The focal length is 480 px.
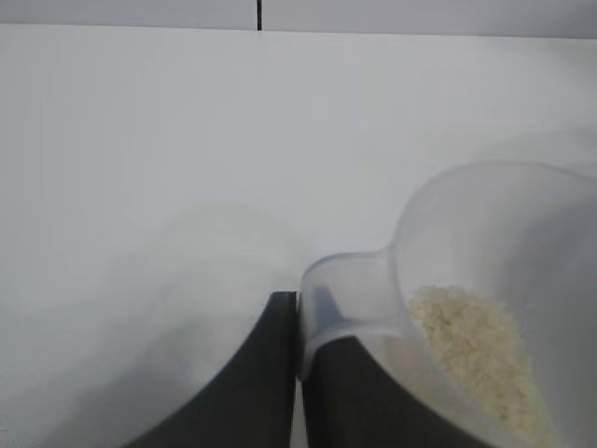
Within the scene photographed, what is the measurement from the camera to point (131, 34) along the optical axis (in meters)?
0.352

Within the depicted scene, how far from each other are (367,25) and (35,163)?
0.859 feet

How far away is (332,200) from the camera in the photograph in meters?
0.251

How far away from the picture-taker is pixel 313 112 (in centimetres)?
30.2

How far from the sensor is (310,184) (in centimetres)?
25.7

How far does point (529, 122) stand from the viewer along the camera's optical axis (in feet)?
1.028

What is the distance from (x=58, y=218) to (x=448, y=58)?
11.23 inches

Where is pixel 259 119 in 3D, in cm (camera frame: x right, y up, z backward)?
(-3.0, 5.8, -29.3)

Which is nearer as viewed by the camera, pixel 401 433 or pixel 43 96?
pixel 401 433

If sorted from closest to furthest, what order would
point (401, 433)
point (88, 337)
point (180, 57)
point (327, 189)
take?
1. point (401, 433)
2. point (88, 337)
3. point (327, 189)
4. point (180, 57)

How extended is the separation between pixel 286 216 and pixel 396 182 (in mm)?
66

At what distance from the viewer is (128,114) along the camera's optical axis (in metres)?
0.288

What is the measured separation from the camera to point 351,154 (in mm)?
277

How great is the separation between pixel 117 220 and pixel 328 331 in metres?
0.167

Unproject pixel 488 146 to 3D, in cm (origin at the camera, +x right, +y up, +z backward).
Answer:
(10.9, 4.2, -29.4)

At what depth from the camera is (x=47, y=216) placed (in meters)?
0.231

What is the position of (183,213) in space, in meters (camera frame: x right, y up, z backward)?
(-0.062, 0.001, -0.237)

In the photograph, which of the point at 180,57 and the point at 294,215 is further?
the point at 180,57

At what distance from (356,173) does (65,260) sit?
15.1cm

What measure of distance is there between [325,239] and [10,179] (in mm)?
163

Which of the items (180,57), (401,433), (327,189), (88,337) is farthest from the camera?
(180,57)

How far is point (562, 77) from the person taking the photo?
356 millimetres

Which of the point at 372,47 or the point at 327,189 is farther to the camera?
the point at 372,47
